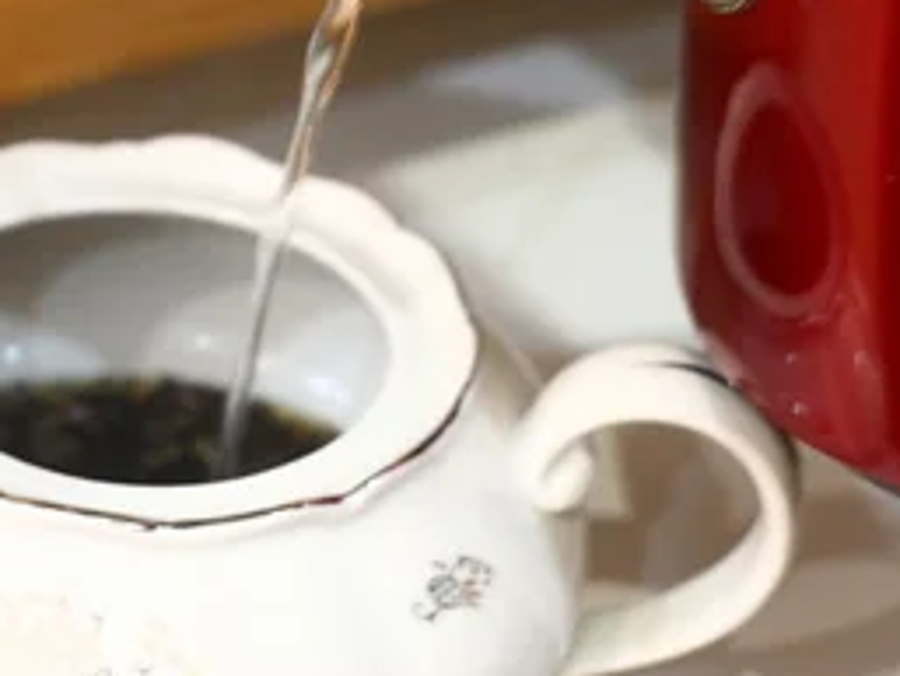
- What depth would a depth sensor at the camera report for the teapot handle at [663, 408] in inches?
- 23.7 inches
- Work out how much farther the point at [187, 316] lies from the camera than the point at [327, 506] does. (Unit: inches)
- 3.9 inches
- The point at [481, 96]: less than 20 inches from camera? Answer yes or no.
- no
- Tell me the distance from the viewpoint to the point at [386, 257]. (Unit: inches)
- 25.6 inches
